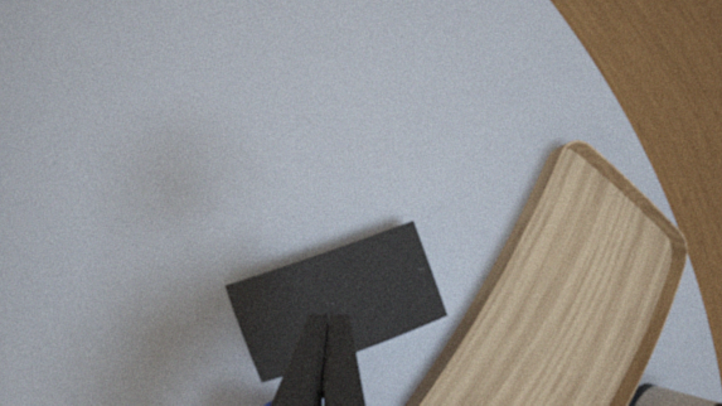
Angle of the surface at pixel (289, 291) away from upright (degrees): 90°
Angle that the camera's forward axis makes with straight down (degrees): 10°
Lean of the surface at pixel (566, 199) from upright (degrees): 90°
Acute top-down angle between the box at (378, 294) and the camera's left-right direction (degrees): 20°
